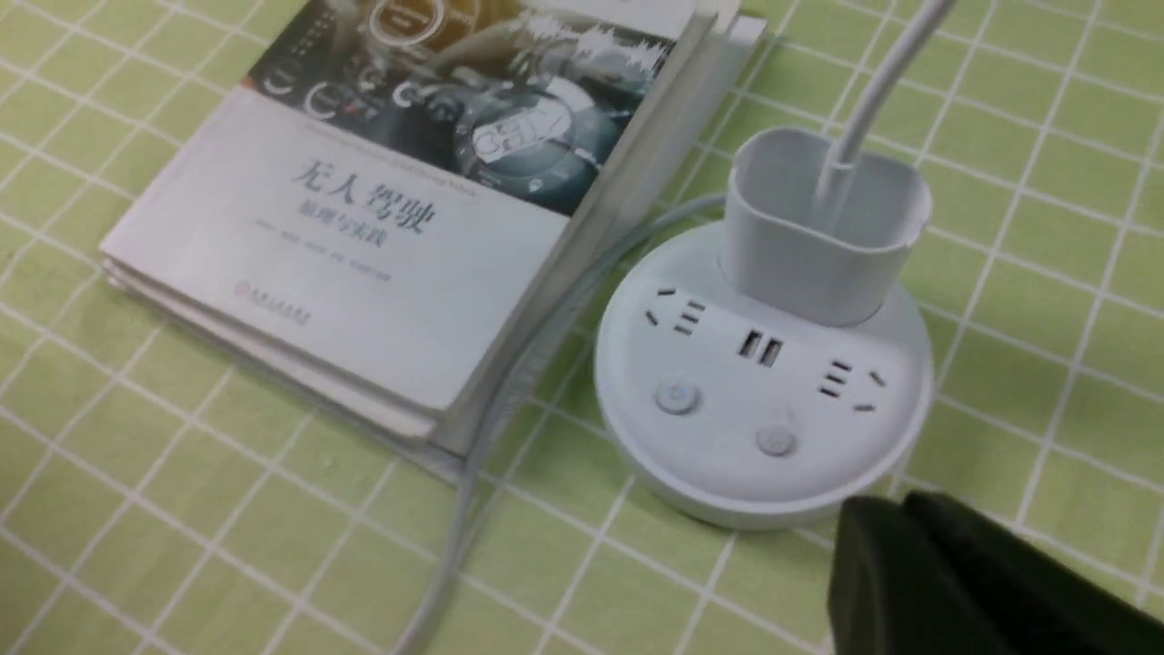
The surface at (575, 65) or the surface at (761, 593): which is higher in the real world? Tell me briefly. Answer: It's the surface at (575, 65).
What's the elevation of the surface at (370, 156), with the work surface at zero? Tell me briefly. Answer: Its height is 1.5 inches.
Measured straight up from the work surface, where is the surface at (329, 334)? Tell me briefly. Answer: It's 1.5 inches up.
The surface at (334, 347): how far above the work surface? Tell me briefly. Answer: Its height is 1.5 inches.
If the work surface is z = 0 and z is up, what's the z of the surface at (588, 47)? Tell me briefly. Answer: Its height is 1.7 inches.
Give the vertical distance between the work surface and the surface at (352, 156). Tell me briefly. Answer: Its height is 1.5 inches.
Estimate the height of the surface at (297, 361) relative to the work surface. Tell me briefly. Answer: Its height is 1.1 inches.
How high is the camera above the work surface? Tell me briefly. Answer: The camera is at 13.0 inches.
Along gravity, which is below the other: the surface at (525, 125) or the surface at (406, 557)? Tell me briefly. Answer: It's the surface at (406, 557).
